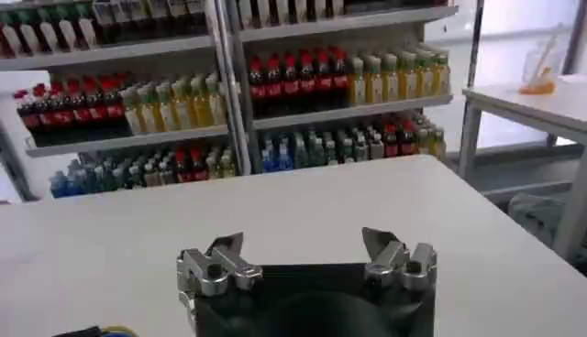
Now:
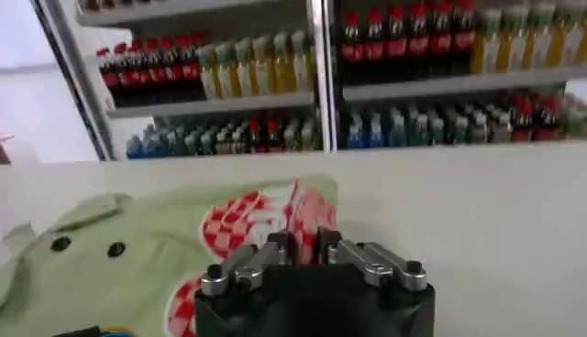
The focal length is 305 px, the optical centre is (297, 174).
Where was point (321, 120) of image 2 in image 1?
[236, 147]
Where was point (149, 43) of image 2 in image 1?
[70, 85]
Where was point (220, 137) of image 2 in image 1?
[148, 167]
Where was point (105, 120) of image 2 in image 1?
[19, 160]
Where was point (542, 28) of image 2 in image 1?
[391, 72]
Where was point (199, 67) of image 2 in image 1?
[123, 106]
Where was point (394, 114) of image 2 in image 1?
[297, 137]
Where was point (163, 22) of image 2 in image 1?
[83, 64]
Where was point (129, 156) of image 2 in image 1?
[54, 192]
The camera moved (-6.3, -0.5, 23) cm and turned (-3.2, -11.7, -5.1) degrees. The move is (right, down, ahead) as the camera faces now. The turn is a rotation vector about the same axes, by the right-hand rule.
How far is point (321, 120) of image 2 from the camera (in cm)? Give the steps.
Match in image 1: (236, 147)
Lens distortion: small
With the camera's turn undone = (236, 147) rotated by (3.2, 11.7, 5.1) degrees = (302, 128)
Shift in x = 302 - 321 = -19 px
Pixels from centre = 302 - 297 = 5 px
Depth = (focal length × move right - pixels from centre × move ahead) / shift = (305 × (-6.3) - 5 × 23) / (-19) = (-1921.5 - 115) / (-19) = -2036.5 / (-19) = 107.2 cm
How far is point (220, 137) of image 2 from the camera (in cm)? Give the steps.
Match in image 1: (148, 167)
Lens distortion: small
With the camera's turn undone = (148, 167) rotated by (3.2, 11.7, 5.1) degrees = (220, 141)
Shift in y = 141 - 137 = 4 px, too small to triangulate
Estimated depth ≈ 125.6 cm
